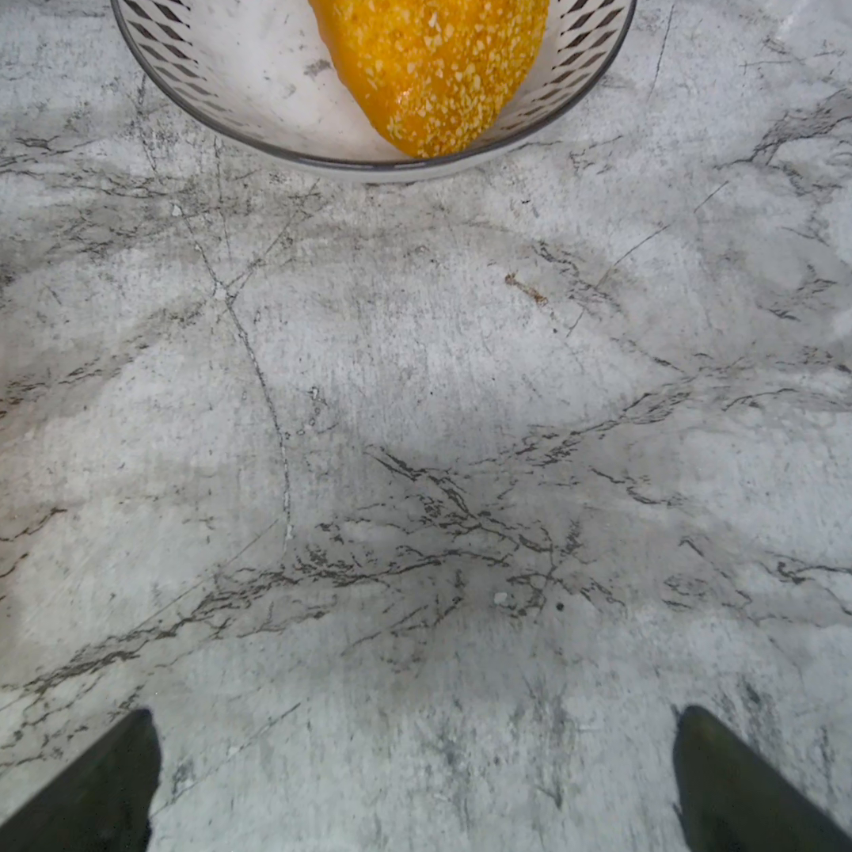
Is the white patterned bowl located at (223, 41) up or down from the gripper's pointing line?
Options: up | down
up
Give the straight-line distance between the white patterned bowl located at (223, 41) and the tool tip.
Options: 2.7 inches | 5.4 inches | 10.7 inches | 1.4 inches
10.7 inches
